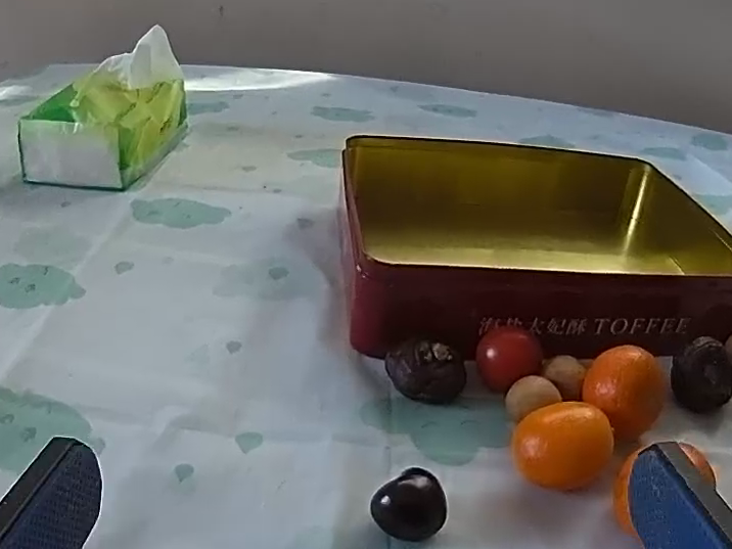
distance between the small dark plum near (430, 372) and the green tissue pack near (112, 123):
0.299 meters
breadth of the small dark plum near (430, 372):
0.035 meters
nearest to cam (the red tomato|the green tissue pack):
The red tomato
distance camera to the small dark plum near (430, 372):
0.269 meters
